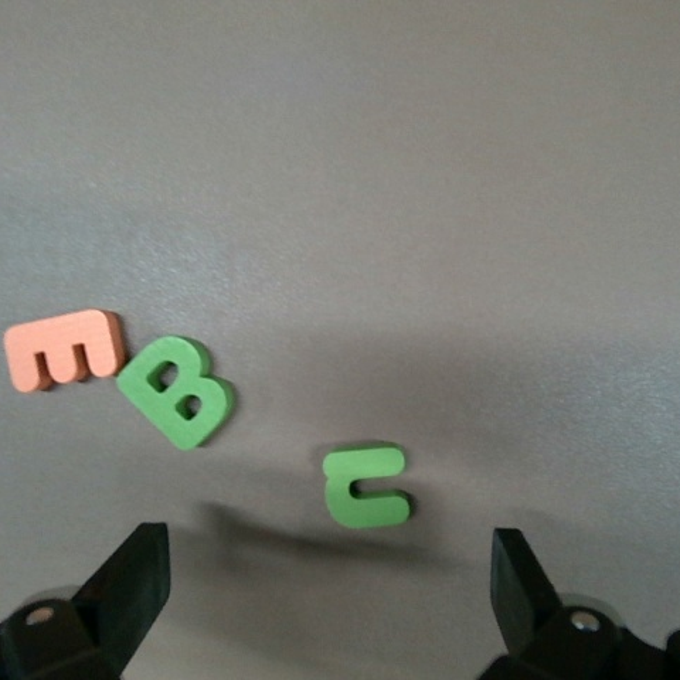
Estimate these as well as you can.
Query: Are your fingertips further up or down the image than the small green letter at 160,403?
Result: down
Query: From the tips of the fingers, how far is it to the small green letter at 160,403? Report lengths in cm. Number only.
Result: 6.8
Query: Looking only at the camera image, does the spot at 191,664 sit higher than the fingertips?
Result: no
